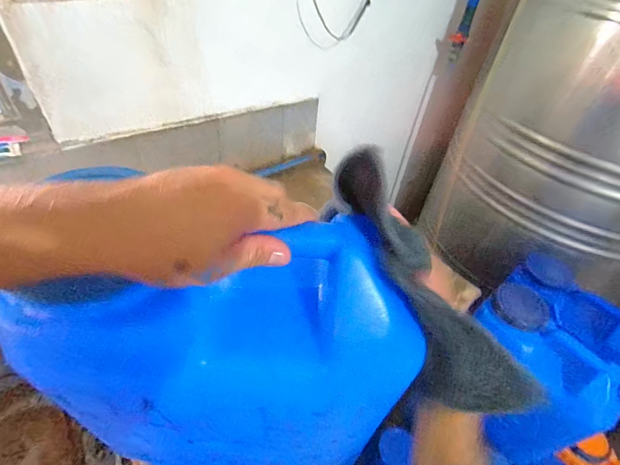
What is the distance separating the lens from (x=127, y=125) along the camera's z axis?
2.424 feet

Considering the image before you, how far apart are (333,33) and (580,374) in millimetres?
988

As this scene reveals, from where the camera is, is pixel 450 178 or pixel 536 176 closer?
pixel 536 176

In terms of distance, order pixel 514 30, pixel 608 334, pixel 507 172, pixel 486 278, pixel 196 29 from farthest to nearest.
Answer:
pixel 486 278
pixel 507 172
pixel 514 30
pixel 608 334
pixel 196 29

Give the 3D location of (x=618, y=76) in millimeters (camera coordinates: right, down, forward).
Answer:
(772, -391, 849)

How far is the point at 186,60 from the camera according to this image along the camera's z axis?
2.421 feet

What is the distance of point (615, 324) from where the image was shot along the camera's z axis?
78.3 centimetres

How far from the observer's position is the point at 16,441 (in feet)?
2.373

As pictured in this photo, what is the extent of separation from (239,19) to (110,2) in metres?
0.258

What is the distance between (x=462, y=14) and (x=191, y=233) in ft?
4.183

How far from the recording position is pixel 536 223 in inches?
40.42

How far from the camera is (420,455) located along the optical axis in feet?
0.964

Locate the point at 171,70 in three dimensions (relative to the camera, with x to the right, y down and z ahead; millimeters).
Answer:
(-301, -350, 731)

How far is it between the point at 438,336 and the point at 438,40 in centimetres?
124.0

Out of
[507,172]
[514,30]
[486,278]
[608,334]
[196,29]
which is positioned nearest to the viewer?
[196,29]

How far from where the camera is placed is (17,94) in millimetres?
630

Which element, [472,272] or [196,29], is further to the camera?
[472,272]

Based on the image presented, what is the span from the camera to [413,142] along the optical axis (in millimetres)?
1481

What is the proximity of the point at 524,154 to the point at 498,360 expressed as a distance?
94.0 centimetres

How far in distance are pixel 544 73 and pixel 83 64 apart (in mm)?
1099

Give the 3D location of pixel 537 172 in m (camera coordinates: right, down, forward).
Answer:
(0.653, -0.171, 0.973)

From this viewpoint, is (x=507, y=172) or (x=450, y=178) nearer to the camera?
(x=507, y=172)

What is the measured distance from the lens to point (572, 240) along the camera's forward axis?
1021mm
